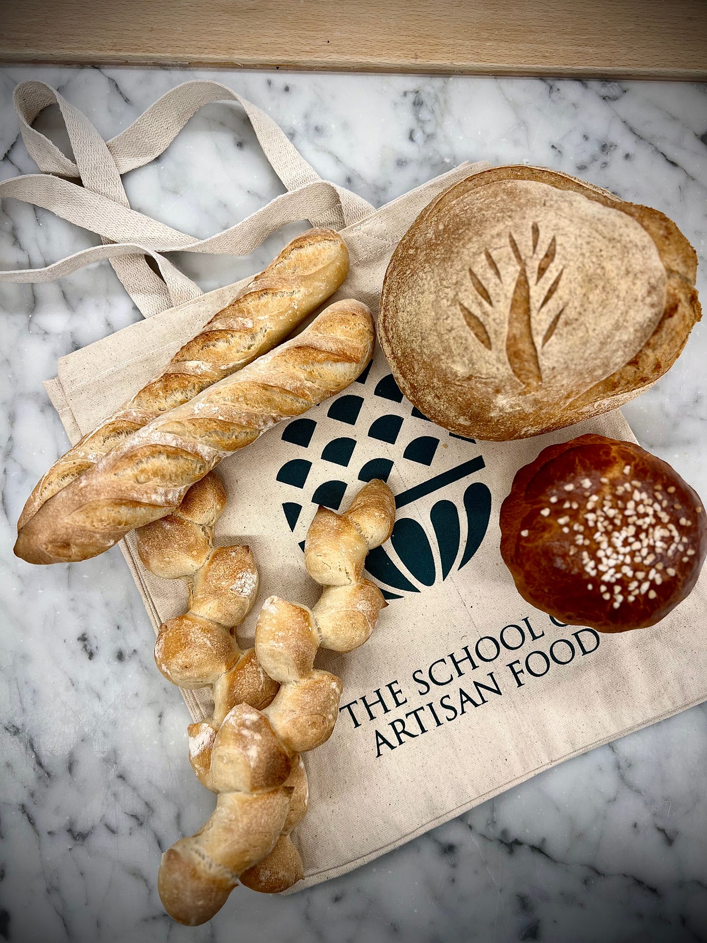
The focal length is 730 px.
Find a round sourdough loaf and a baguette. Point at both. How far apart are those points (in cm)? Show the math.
Round sourdough loaf: pixel (533, 302), depth ≈ 48.5 cm
Baguette: pixel (198, 438), depth ≈ 55.2 cm
Gap in the image plane ≈ 25.1 cm
Depth gap = 55.2 − 48.5 = 6.7 cm
Straight-line distance = √(gap in the image plane² + depth gap²) = √(25.1² + 6.7²) = 26.0 cm
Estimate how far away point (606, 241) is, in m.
0.490
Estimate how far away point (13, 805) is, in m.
0.629
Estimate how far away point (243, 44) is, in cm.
63.3
